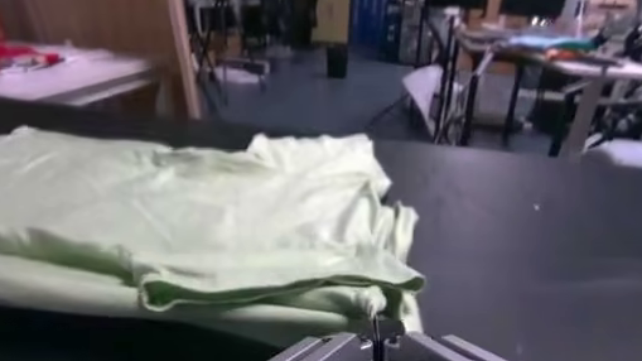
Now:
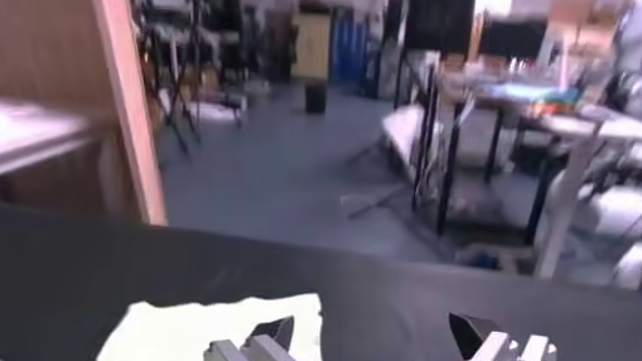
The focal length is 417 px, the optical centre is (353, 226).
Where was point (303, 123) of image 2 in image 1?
[325, 85]
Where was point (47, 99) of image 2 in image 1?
[105, 50]
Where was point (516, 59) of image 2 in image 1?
[538, 19]
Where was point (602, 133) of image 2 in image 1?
[610, 71]
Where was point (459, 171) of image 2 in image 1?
[478, 128]
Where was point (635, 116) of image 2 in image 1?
out of view
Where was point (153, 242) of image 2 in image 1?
[234, 131]
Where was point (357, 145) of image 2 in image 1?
[378, 106]
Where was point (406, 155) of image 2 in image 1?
[426, 111]
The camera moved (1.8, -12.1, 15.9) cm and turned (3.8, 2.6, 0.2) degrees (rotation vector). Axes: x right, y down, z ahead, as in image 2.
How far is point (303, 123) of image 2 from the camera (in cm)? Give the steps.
In image 1: (325, 85)
Lens distortion: small
Without the rotation = (325, 85) rotated by (-3.8, -2.6, -0.2) degrees = (306, 115)
Shift in y = 115 - 123 = -8 px, too small to triangulate
Depth ≈ 448.9 cm
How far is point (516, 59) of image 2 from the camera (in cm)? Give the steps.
In image 1: (538, 19)
Lens distortion: small
Without the rotation = (538, 19) rotated by (-3.8, -2.6, -0.2) degrees = (510, 55)
Shift in x = 510 - 516 = -6 px, too small to triangulate
Depth ≈ 344.7 cm
